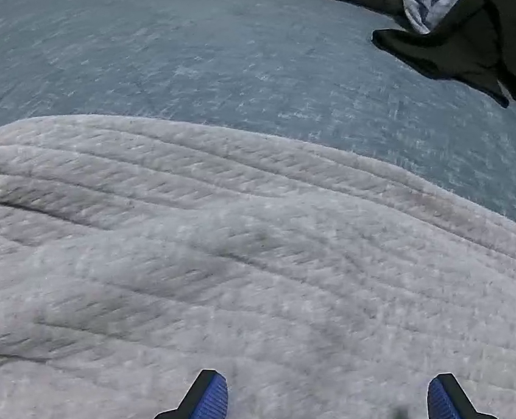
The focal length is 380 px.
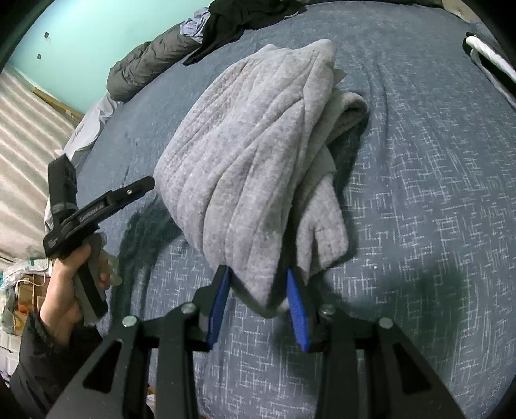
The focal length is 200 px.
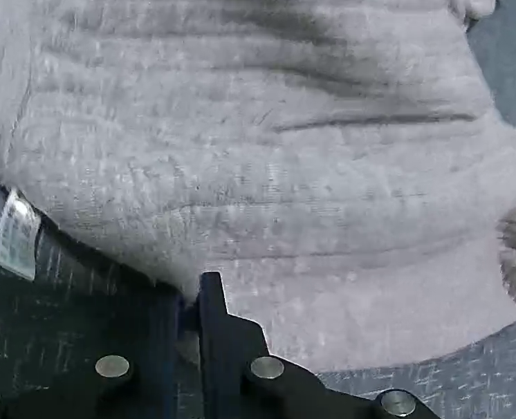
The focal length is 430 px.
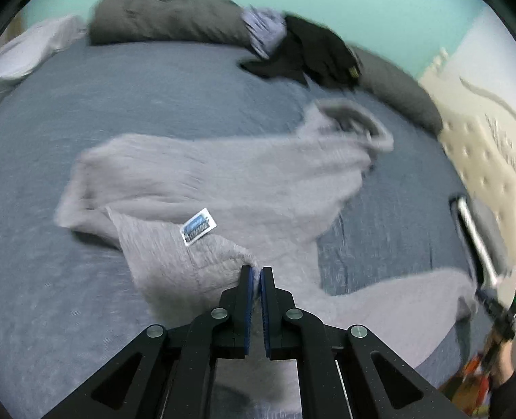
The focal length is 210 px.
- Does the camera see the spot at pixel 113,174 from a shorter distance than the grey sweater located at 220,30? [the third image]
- yes
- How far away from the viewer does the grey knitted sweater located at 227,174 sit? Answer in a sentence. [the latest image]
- The depth of the grey knitted sweater located at 227,174 is 265 mm.
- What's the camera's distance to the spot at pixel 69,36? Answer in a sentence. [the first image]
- The depth of the spot at pixel 69,36 is 351 mm.
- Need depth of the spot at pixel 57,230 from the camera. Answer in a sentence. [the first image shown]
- Measured from the camera, the spot at pixel 57,230 is 158 mm away.
